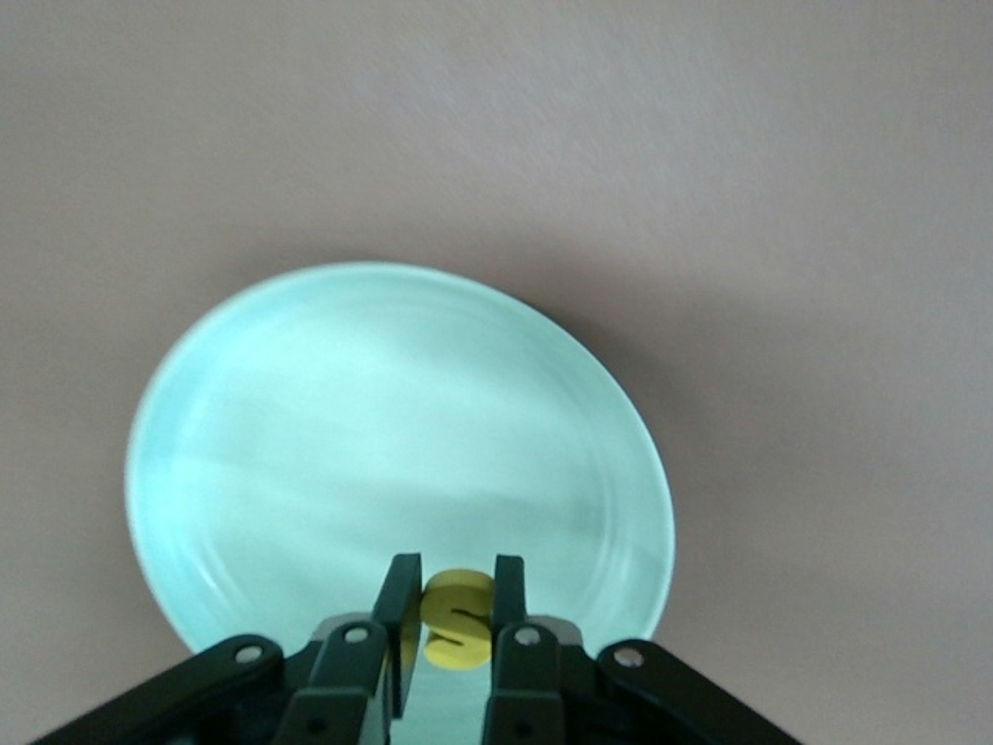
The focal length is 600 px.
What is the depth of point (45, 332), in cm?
23.3
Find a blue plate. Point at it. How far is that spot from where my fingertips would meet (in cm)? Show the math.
Where the fingertips would meet: pixel (460, 593), depth ≈ 16.4 cm
Blue plate: pixel (357, 415), depth ≈ 22.6 cm
Ahead = object depth - fingertip depth = 22.6 - 16.4 = 6.2 cm
Right of the fingertips ≈ -4.3 cm
Down from the fingertips ≈ -4.5 cm
Total distance = sqrt(ahead^2 + right^2 + down^2) = sqrt(6.2^2 + (-4.3)^2 + (-4.5)^2) = 8.8 cm
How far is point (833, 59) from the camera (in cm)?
18.2
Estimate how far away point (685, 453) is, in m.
0.22
